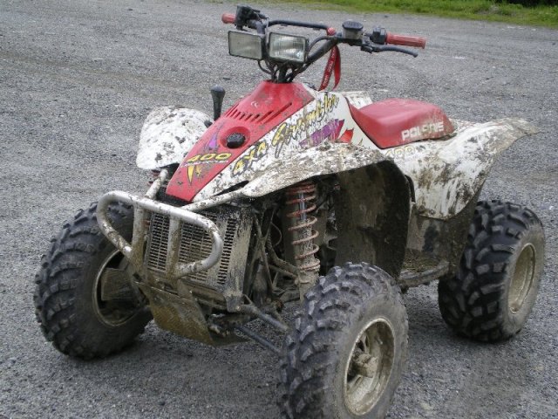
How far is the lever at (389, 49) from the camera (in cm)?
309.4
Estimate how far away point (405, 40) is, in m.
3.11
